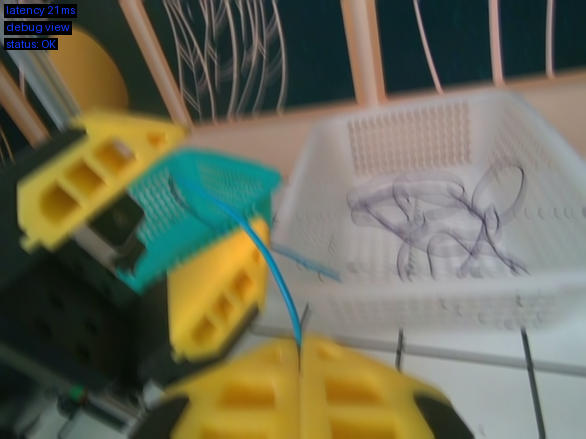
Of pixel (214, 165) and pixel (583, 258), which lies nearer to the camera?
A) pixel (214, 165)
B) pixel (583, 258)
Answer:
B)
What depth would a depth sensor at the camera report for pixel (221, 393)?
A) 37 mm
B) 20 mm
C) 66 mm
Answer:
C)
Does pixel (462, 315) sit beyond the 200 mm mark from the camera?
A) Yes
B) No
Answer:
A)
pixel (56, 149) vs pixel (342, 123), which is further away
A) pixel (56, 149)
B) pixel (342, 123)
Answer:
B)
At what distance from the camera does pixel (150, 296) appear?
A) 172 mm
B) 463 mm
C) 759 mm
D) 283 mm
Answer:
A)
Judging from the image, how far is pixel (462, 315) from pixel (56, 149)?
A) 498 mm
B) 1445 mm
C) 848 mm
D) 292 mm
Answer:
D)
